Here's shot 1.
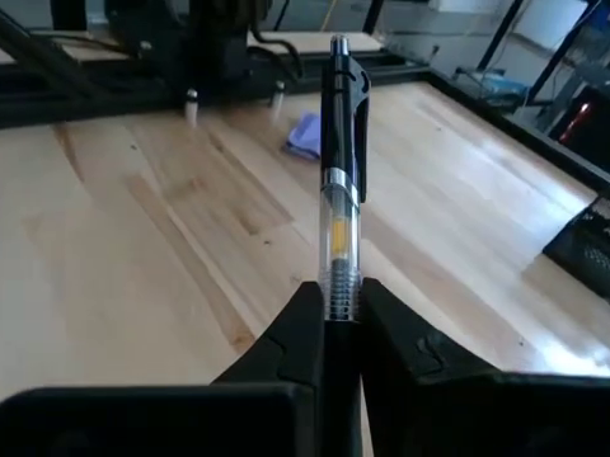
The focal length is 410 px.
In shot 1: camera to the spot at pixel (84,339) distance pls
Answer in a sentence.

The camera's distance to the spot at pixel (84,339) comes out to 0.215 m.

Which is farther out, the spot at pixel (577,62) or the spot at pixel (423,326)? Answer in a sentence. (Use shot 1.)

Of the spot at pixel (577,62) and the spot at pixel (423,326), the camera is farther from the spot at pixel (577,62).

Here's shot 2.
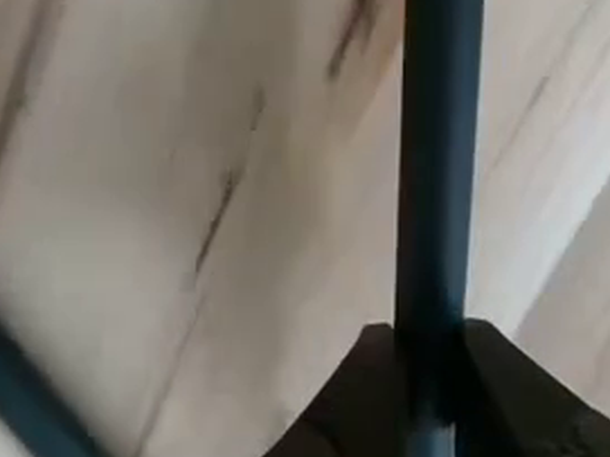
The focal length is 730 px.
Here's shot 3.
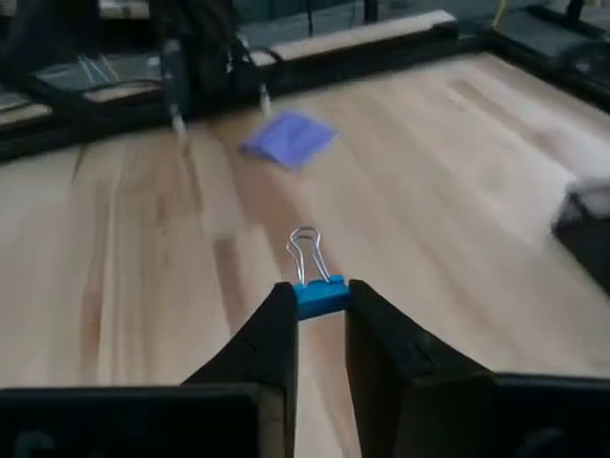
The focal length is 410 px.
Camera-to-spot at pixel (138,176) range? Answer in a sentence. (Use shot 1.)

Seen from the camera, the spot at pixel (138,176) lies at a depth of 0.321 m.

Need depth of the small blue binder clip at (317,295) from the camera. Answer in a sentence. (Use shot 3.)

Along the camera's viewing axis, the small blue binder clip at (317,295) is 0.099 m out.

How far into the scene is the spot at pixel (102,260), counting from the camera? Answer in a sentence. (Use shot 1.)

The distance between the lens and the spot at pixel (102,260) is 0.254 m.

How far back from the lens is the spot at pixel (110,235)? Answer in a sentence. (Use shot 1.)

The spot at pixel (110,235) appears at a camera distance of 0.270 m.

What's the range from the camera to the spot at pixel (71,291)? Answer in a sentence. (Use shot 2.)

The camera is separated from the spot at pixel (71,291) by 0.121 m.

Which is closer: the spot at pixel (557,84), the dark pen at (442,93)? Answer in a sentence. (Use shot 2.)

For the spot at pixel (557,84) versus the dark pen at (442,93), closer to the camera is the dark pen at (442,93).

